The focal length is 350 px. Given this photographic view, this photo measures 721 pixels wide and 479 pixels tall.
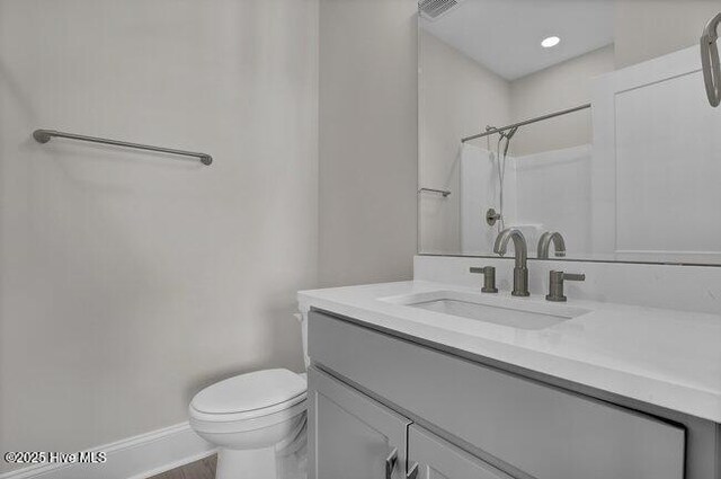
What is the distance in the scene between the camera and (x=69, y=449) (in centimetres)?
129

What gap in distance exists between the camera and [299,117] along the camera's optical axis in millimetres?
1900

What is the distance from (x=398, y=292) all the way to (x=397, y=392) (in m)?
0.39

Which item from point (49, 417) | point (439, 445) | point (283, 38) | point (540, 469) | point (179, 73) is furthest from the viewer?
point (283, 38)

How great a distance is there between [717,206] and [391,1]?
1.40 m

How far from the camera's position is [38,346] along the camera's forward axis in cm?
124

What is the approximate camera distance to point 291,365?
6.09 ft

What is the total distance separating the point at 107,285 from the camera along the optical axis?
54.2 inches

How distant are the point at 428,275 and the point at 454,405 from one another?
2.58 ft

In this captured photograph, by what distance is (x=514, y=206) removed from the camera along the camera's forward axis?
3.66 feet

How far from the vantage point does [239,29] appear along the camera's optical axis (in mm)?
1701

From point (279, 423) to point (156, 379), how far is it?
2.14 ft

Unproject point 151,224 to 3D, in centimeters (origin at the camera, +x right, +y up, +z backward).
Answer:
(-88, 6, -147)

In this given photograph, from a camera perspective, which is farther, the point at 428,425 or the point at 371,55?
the point at 371,55

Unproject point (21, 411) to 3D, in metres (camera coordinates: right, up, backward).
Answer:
(-1.18, -0.60, -1.21)

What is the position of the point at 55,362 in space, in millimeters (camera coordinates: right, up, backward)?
(-1115, -449, -1271)

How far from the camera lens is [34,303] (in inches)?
48.6

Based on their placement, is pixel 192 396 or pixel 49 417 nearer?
pixel 49 417

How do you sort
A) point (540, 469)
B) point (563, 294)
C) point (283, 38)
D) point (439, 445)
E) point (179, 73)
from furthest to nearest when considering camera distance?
1. point (283, 38)
2. point (179, 73)
3. point (563, 294)
4. point (439, 445)
5. point (540, 469)

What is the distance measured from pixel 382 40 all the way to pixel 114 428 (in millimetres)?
1974

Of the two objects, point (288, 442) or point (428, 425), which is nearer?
point (428, 425)

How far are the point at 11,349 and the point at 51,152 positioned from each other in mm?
704

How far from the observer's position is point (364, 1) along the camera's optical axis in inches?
63.7
